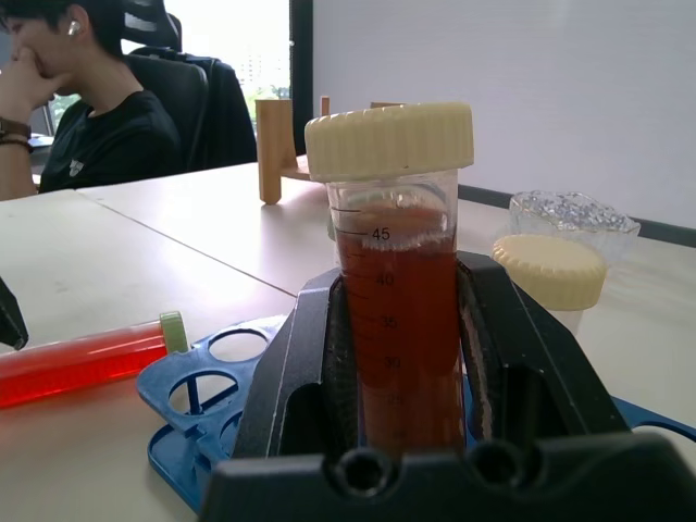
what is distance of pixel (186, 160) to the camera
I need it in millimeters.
897 mm.
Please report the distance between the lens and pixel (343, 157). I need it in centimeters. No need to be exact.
8 cm.
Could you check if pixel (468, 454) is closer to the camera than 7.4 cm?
Yes.
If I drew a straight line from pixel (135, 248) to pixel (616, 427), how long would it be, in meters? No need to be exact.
0.41 m.
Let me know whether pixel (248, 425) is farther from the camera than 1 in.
Yes.
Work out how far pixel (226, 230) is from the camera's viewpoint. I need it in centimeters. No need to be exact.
46 cm.
